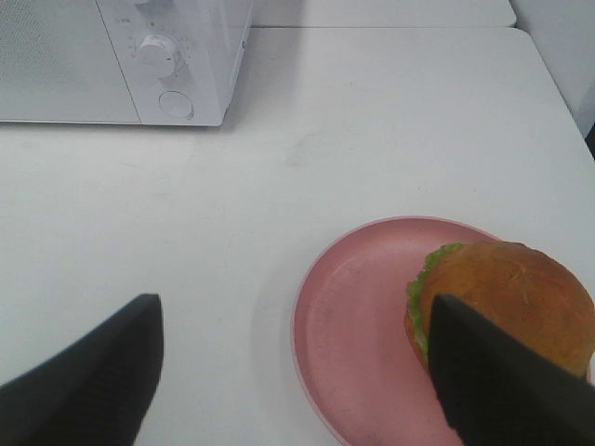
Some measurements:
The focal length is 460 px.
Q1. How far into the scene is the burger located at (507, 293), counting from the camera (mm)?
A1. ~284 millimeters

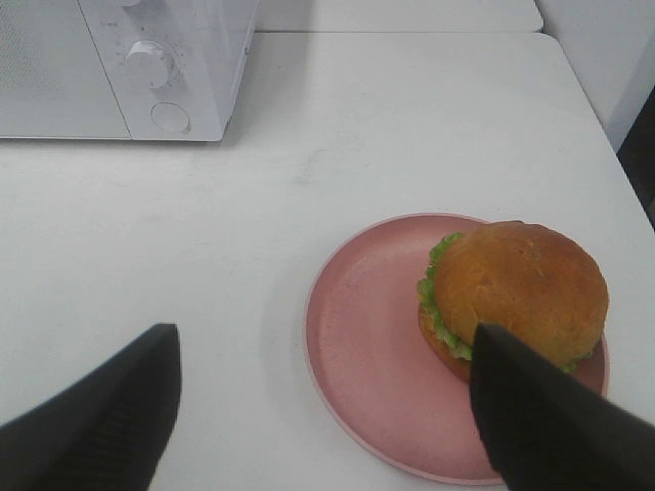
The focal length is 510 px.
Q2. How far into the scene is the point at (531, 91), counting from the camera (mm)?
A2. ~597 millimeters

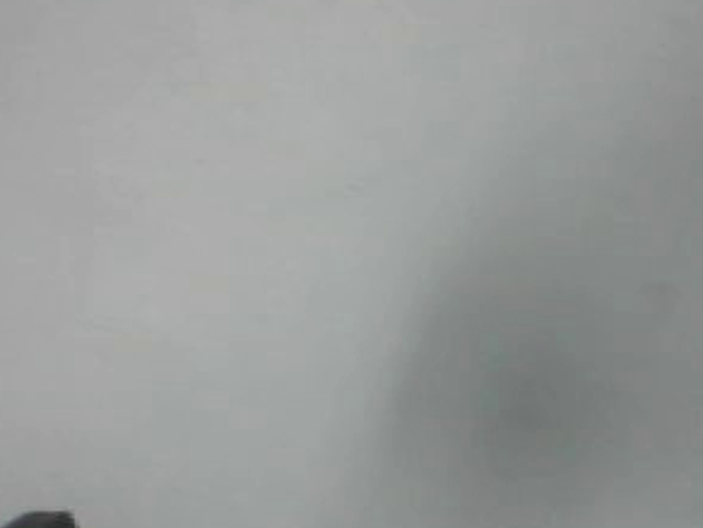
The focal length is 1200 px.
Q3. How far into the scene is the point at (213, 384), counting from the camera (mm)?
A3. ~216 millimeters

